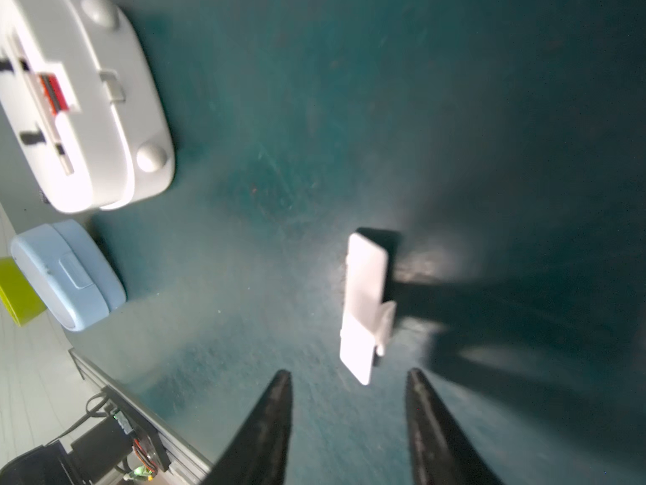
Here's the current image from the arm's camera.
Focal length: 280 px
- How big is the sideways gap from the hand to the small white battery cover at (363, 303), and which way in cm?
- 0.8 centimetres right
- Am I supposed to move up or down in my camera frame to point at the small white battery cover?
- Up
- With respect to the gripper, is the red battery located on the left or on the right?
- Left
- In the wrist camera, up or down from the end effector centerline, how far is the red battery in cm?
- 8.2 centimetres up
- Suppose you drive the end effector forward by 4 centimetres. Would you still come up short of the red battery? Write 1 for yes and 0 for no.
- 1
